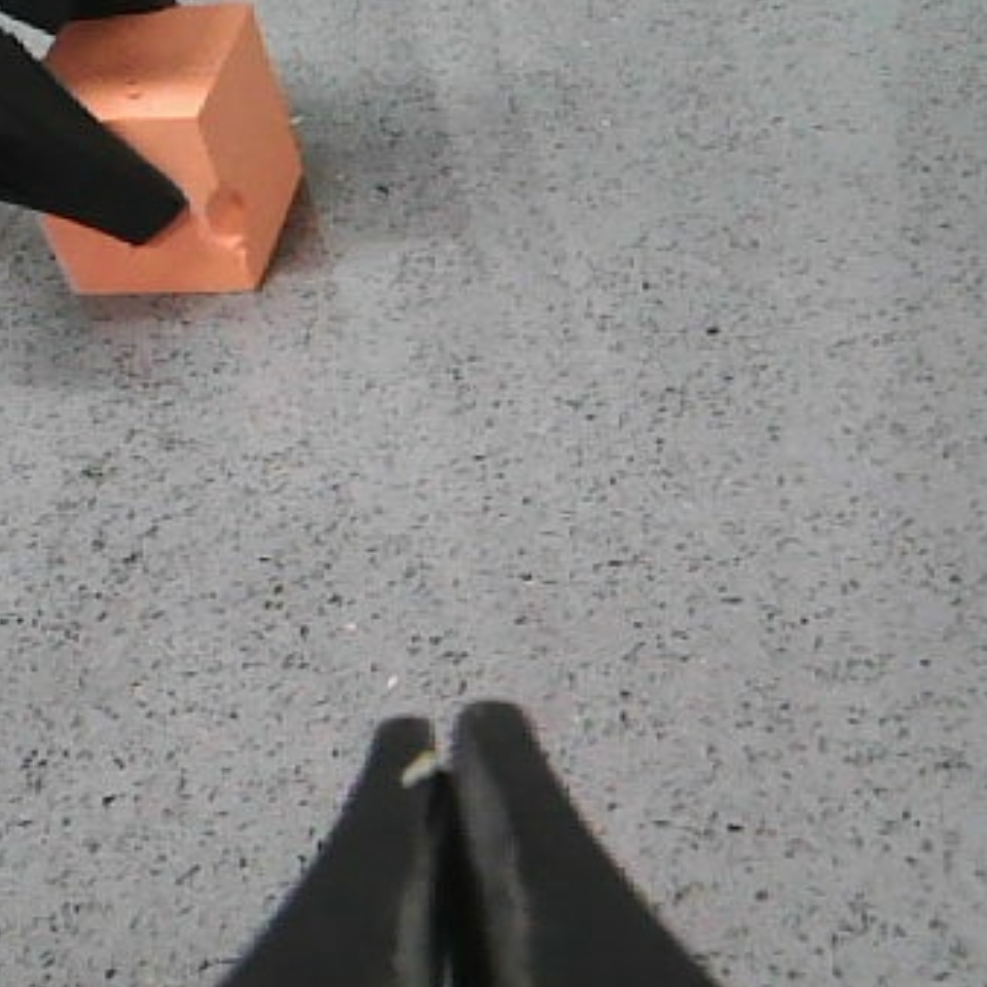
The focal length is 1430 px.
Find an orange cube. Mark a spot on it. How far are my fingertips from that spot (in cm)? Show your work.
Where the fingertips would meet: at (480, 822), depth ≈ 11.7 cm
Orange cube: at (185, 124), depth ≈ 38.5 cm
Ahead = object depth - fingertip depth = 38.5 - 11.7 = 26.8 cm
Right of the fingertips ≈ -7.2 cm
Down from the fingertips ≈ -11.3 cm
Distance = √(ahead² + right² + down²) = √(26.8² + (-7.2)² + (-11.3)²) = 30.0 cm
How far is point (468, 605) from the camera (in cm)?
32.9
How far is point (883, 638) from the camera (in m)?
0.30
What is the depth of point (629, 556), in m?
0.33
